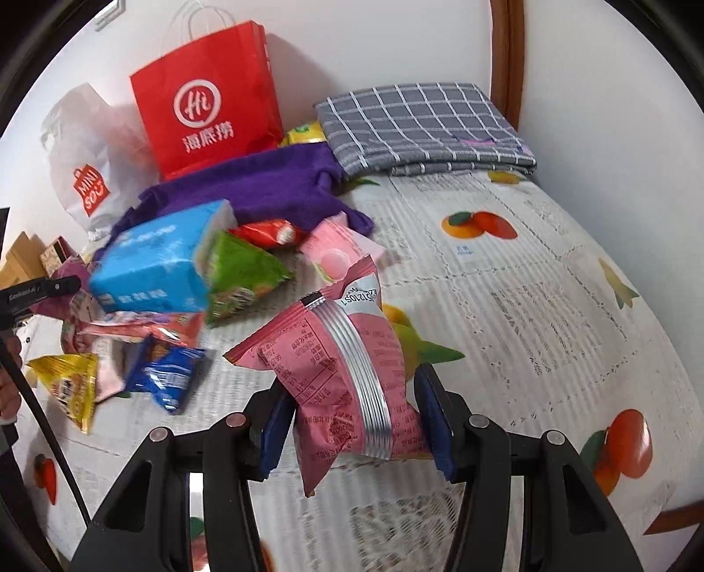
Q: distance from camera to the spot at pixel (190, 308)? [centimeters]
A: 19.5 centimeters
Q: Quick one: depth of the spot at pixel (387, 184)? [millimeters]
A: 318 millimeters
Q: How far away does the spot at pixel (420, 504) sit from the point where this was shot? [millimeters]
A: 104 millimeters
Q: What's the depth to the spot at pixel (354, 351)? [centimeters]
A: 8.9 centimeters
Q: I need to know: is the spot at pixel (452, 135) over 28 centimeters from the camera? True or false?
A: true
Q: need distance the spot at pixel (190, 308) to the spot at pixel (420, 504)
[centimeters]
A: 21.4 centimeters
